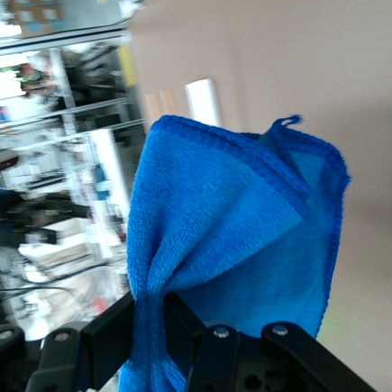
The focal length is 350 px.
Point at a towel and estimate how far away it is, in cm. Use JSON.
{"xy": [233, 238], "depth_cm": 13.7}
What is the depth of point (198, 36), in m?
0.867
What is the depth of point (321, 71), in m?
0.543
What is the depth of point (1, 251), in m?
0.470
